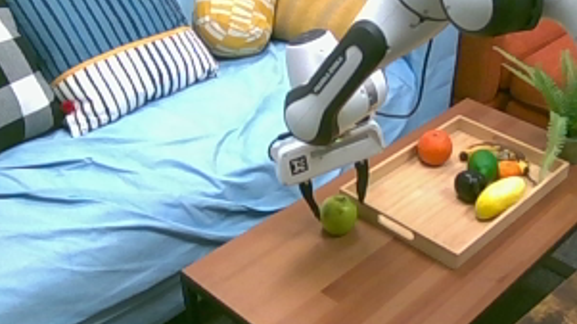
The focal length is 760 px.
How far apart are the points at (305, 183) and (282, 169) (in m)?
0.059
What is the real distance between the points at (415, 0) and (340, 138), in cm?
39.3
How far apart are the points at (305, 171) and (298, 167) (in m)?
0.017
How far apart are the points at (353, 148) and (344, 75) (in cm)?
30.1
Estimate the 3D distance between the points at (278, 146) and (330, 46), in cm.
20.3
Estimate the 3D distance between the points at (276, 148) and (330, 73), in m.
0.271
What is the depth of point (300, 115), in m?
1.133
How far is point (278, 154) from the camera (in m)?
1.301
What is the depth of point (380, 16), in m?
1.001
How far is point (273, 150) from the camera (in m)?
1.305
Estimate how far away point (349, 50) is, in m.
1.033
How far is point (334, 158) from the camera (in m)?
1.339
